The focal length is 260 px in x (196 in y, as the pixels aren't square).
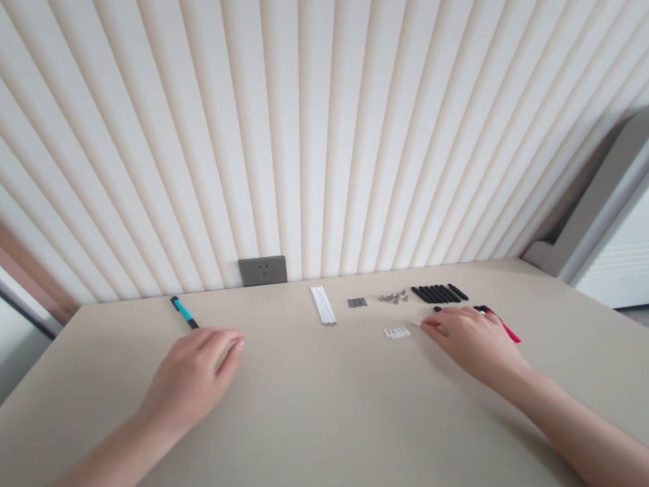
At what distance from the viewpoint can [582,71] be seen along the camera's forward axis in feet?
1.195

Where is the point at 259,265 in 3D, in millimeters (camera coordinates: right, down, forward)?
(-125, 53, 496)

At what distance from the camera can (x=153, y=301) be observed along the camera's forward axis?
48.3 cm

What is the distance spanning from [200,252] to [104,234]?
0.501 ft

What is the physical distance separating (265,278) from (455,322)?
1.068ft

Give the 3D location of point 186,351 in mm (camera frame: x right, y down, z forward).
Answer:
(-151, 155, 290)

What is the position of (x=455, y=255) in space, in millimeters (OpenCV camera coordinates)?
(287, 32, 627)

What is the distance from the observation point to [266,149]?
893 mm

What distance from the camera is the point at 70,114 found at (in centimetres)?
25.9

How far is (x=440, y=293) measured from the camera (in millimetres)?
538

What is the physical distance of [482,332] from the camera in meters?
0.368

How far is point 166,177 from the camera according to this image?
13.26 inches

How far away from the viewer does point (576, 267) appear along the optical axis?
0.596 m

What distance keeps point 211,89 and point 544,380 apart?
3.547 feet

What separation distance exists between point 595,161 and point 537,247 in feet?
0.826

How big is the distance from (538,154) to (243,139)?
802mm

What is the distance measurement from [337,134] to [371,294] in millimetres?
703

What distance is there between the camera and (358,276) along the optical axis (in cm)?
57.6
